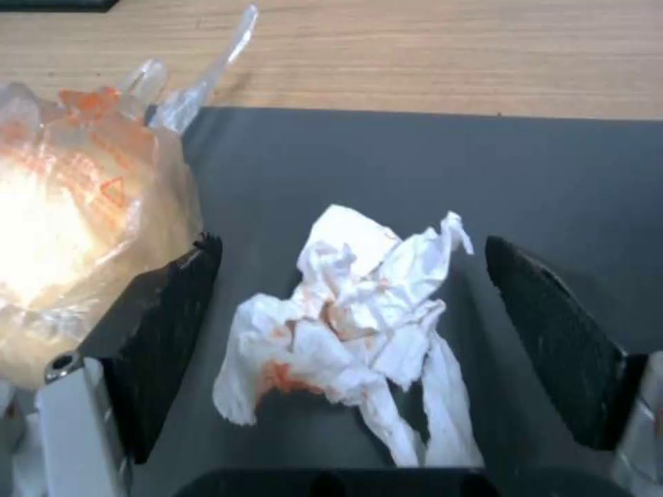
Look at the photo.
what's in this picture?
a crumpled white tissue with reddish-orange stains lies on a dark mat between two black gripper fingers, with a tied plastic bag off to the left and a wooden surface behind.
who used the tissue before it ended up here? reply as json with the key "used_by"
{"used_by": "can't tell from the photo"}
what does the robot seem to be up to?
it looks like it's about to grab some trash, maybe to clean up.
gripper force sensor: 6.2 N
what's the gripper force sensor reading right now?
6.2 N
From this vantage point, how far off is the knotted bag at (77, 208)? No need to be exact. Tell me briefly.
The knotted bag at (77, 208) sits about 10 cm away.
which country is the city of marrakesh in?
marrakesh is in morocco.
